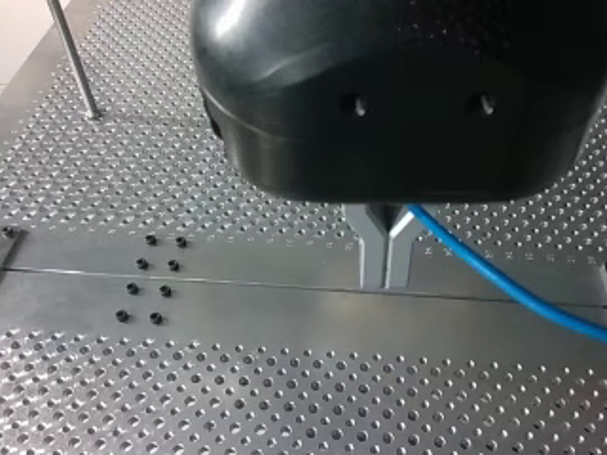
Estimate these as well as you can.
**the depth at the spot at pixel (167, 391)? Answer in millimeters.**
476 millimeters

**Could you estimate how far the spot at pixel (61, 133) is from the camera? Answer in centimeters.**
70 centimeters

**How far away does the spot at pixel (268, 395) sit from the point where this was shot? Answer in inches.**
19 inches

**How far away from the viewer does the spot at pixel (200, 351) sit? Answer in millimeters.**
500 millimeters

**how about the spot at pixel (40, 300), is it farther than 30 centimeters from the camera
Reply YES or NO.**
YES

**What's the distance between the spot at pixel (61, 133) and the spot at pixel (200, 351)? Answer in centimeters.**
36 centimeters

